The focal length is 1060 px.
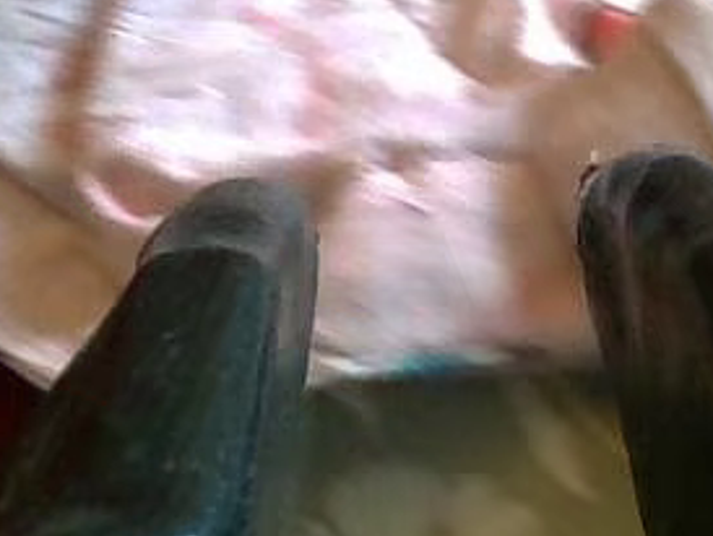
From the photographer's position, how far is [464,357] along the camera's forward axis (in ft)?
0.93

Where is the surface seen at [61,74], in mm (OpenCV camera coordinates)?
(-108, -71, 389)

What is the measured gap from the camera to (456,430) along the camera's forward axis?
31.5cm

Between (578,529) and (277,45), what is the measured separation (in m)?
0.21

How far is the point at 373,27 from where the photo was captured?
1.340ft

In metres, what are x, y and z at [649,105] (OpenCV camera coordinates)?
(0.079, -0.044, 0.277)

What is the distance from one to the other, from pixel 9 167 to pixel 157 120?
56 mm

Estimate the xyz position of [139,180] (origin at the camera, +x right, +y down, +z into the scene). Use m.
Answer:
(-0.073, -0.029, 0.357)

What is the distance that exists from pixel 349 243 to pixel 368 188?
0.057ft

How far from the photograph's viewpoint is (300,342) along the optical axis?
80mm

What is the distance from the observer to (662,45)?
28.0 cm

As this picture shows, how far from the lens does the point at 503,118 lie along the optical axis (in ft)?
1.00

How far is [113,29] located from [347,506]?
197mm

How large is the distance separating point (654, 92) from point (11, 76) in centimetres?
23.7

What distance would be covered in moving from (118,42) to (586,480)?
0.23m

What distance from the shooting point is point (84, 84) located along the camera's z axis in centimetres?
38.5

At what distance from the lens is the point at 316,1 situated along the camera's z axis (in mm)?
413

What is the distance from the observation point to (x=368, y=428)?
328mm
